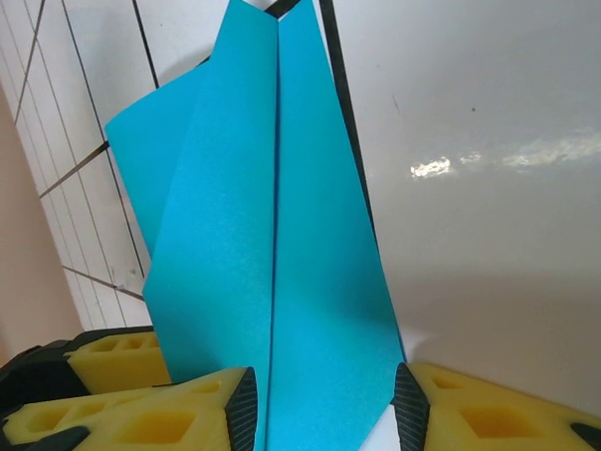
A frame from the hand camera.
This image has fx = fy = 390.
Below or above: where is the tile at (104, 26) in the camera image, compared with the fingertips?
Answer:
above
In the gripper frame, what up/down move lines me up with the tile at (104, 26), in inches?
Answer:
up by 3.2 inches
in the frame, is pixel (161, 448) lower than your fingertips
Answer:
yes
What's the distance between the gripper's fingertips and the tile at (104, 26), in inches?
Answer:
~7.5 inches
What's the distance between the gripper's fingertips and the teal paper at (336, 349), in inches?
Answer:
~0.6 inches
